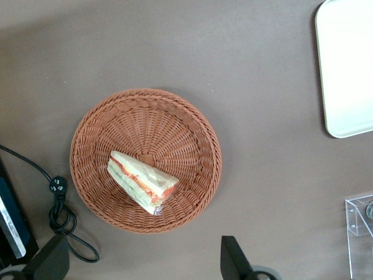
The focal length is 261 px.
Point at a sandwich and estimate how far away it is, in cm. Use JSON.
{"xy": [141, 180], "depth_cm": 46.1}
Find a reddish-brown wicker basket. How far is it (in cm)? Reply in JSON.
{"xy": [100, 126], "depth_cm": 51.1}
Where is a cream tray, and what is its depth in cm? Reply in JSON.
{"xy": [352, 66], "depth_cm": 49.7}
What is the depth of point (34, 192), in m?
0.574
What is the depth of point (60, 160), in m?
0.554
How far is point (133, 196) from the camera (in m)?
0.462
